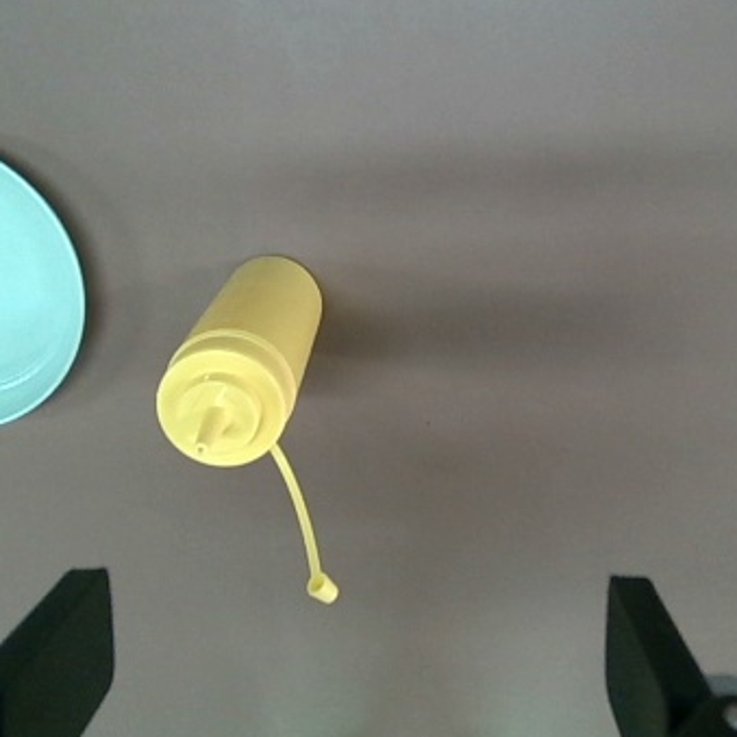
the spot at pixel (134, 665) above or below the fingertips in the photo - below
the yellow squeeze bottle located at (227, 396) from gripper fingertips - 0.237 m
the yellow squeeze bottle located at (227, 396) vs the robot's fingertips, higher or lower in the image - higher
